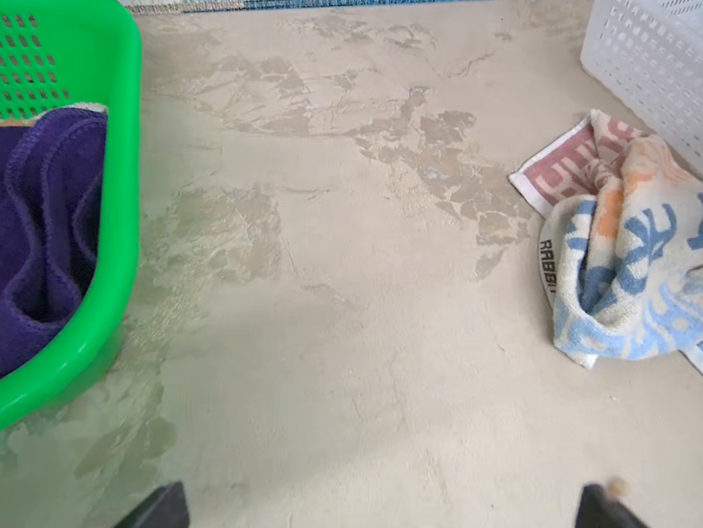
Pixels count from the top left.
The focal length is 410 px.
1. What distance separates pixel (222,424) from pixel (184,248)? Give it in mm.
116
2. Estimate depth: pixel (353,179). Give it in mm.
341
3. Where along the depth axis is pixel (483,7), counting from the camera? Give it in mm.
490
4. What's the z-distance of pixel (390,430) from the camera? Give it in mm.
257
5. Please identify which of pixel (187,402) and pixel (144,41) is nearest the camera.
pixel (187,402)
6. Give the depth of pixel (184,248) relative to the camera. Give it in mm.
300
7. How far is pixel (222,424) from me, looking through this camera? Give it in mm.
251
